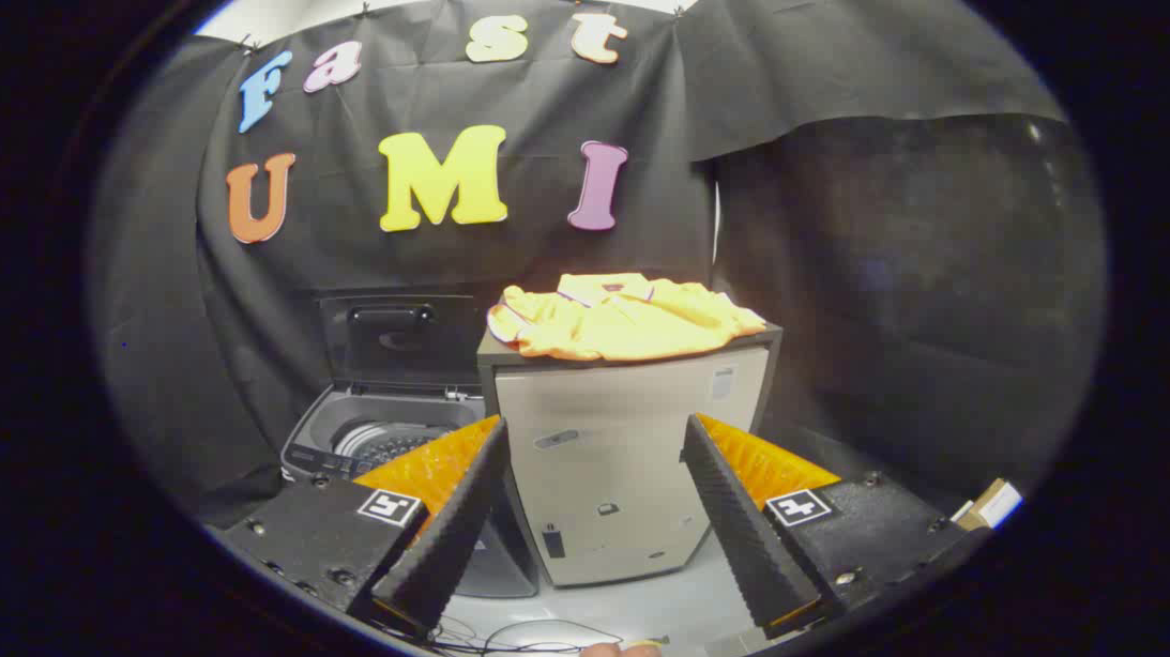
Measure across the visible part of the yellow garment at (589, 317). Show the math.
True size: about 36.4 cm
Opposite edges: (487, 317), (760, 317)
Apparent size = 760 - 487 = 273 px
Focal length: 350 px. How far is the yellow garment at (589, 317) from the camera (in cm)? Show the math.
Depth = focal length * true size / apparent size = 350 * 36.4 / 273 = 46.7 cm
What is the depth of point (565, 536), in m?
0.456
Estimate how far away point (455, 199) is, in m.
0.868
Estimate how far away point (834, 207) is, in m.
0.588
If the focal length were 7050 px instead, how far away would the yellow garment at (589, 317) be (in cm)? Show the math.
Depth = focal length * true size / apparent size = 7050 * 36.4 / 273 = 940.0 cm
